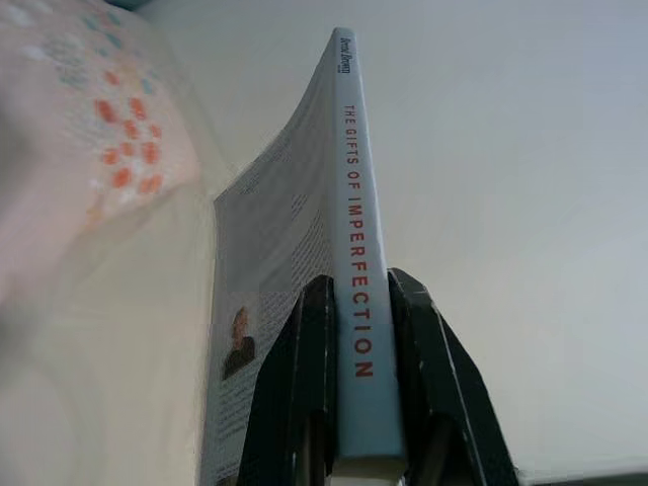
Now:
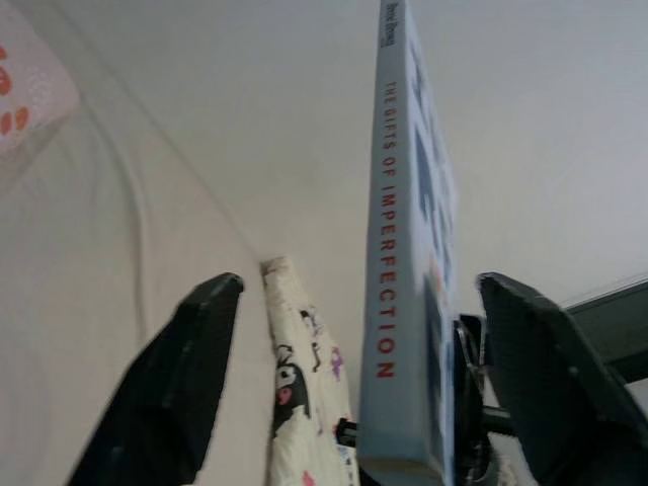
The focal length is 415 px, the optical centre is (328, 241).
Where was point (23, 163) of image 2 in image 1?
[143, 218]
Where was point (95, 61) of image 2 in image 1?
[216, 145]
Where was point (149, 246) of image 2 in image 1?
hidden
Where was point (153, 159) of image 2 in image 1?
hidden
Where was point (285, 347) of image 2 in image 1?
hidden
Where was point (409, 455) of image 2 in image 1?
on the gripper
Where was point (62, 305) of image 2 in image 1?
[140, 348]
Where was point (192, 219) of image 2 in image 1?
hidden
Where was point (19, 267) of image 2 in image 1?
[117, 306]
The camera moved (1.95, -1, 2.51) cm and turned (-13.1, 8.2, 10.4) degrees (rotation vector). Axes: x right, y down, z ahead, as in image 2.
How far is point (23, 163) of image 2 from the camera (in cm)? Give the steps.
Match in image 1: (143, 218)
Lens distortion: small
Corrected for the turn = (143, 218) rotated by (13.1, -8.2, -10.4) degrees = (49, 159)
Parallax in x = 49 - 23 = 26 px
Pixels from centre = 49 - 328 = -279 px
Depth = (focal length * move right - pixels from centre * move ahead) / parallax = (415 * 1.95 - (-279) * 2.51) / 26 = (809.25 - (-700.29)) / 26 = 1509.54 / 26 = 58.1 cm
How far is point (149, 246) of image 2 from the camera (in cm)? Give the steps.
Match in image 1: hidden, so can't triangulate
Depth by eye ≈ 74.0 cm
